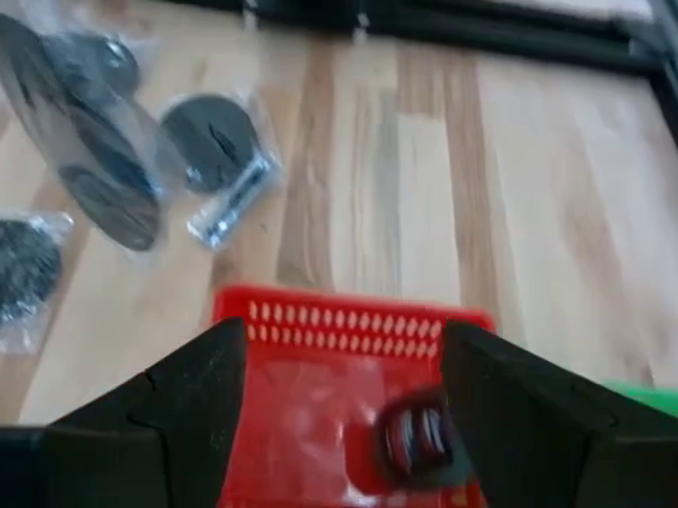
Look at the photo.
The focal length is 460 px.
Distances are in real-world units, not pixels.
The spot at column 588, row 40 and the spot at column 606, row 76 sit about 4.3cm from each other.
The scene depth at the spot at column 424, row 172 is 38.3cm.
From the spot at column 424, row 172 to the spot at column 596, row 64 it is 25.5cm.
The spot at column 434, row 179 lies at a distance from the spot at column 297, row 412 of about 21.7cm.
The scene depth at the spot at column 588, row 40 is 49.7cm.
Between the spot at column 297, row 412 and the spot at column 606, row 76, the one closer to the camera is the spot at column 297, row 412.
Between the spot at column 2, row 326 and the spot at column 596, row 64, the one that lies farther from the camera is the spot at column 596, row 64.
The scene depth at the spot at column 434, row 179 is 38.1cm.
